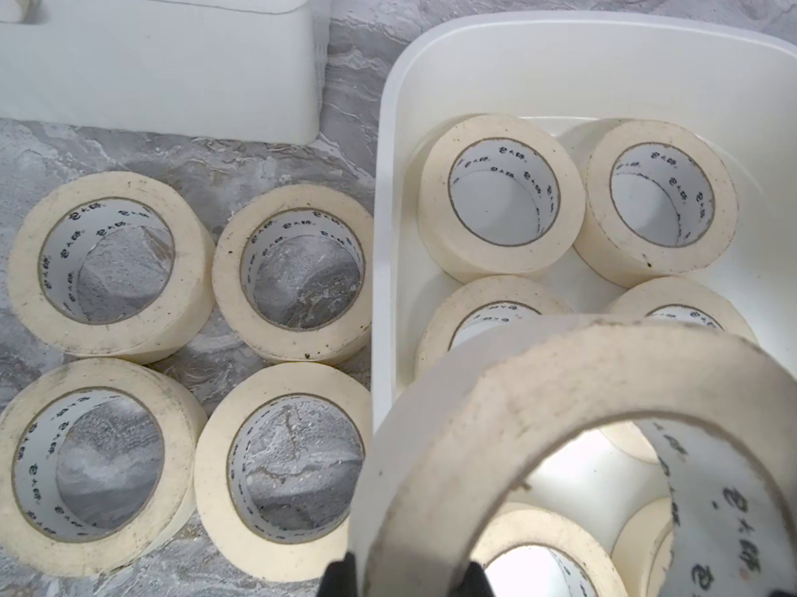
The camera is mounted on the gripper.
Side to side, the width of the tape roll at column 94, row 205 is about 4.7 in.
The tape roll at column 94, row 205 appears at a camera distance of 11.5 in.
